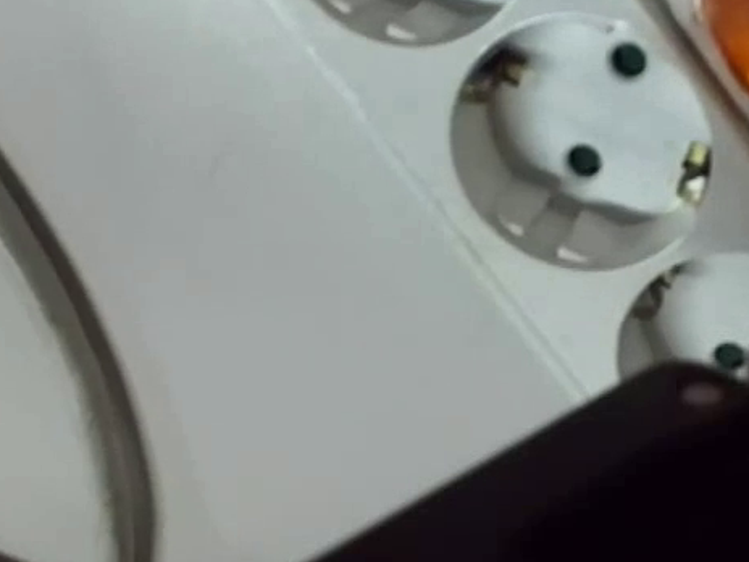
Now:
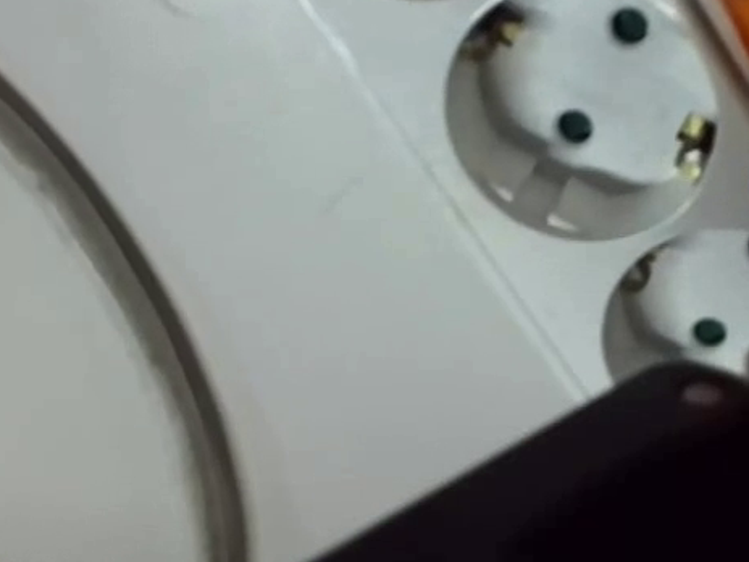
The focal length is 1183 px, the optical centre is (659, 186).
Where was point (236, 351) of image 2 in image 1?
[134, 315]
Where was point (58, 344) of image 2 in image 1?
out of view
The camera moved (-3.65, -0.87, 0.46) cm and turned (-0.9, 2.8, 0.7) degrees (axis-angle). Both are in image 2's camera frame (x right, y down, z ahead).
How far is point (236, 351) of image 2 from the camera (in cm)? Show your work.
Same point in image 1: (134, 315)
Lens distortion: small
Corrected for the turn = (134, 315) rotated by (0.9, -2.8, -0.7) degrees = (66, 306)
Parallax in x = 66 - 236 = -170 px
Pixels from centre = 66 - 659 = -593 px
Depth = (focal length * move right - pixels from centre * move ahead) / parallax = (1183 * (-3.65) - (-593) * 0.46) / (-170) = (-4317.95 - (-272.78)) / (-170) = -4045.17 / (-170) = 23.8 cm
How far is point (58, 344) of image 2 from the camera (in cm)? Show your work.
Same point in image 1: out of view, so can't triangulate
Depth by eye ~ 24.5 cm
